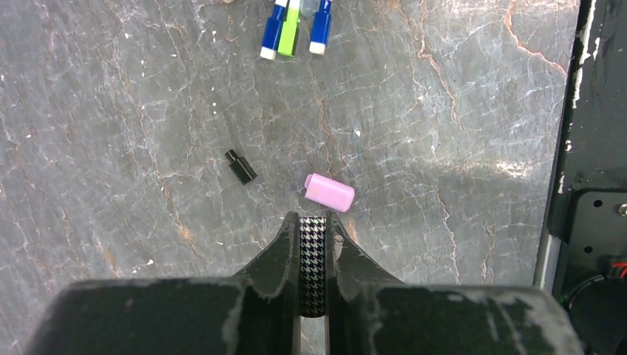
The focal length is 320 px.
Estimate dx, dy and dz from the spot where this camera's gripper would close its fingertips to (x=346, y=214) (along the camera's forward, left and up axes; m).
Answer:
(0.145, -0.028, -0.014)

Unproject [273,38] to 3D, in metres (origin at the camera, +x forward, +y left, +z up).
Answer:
(0.258, 0.037, 0.114)

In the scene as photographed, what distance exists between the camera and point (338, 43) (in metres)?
0.262

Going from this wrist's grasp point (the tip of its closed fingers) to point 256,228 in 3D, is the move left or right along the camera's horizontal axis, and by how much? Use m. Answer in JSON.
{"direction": "left", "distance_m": 0.059}

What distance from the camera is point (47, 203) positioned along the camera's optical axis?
0.340 meters

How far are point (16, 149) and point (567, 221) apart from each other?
20.97 inches

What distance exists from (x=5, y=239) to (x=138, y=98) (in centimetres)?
24.3

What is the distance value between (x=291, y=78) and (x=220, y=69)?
65mm

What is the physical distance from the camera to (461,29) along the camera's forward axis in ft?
0.810

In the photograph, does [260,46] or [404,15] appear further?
[260,46]

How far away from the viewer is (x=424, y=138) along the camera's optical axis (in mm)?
270

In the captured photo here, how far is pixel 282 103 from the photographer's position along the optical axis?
280 millimetres

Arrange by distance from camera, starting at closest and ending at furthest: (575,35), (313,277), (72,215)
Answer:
1. (313,277)
2. (575,35)
3. (72,215)

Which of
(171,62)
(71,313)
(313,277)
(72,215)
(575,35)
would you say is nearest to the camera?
(71,313)

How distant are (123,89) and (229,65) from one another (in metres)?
0.109

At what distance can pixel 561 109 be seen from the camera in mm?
249

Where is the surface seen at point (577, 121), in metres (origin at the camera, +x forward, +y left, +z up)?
(0.249, -0.204, 0.045)

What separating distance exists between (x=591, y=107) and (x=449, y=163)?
0.112 m

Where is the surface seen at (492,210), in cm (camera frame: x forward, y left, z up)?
(27.5, -15.0, -2.8)

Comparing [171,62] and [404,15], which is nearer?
[404,15]

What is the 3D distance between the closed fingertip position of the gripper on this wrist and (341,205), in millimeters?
128

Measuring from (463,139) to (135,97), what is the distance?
0.298m

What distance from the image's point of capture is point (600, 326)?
0.234m

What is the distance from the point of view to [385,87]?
26.5 cm

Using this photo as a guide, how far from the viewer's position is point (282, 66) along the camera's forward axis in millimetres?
273

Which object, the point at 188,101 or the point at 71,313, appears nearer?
the point at 71,313

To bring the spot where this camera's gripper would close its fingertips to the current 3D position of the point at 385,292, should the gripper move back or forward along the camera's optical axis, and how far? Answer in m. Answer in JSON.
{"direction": "back", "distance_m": 0.116}
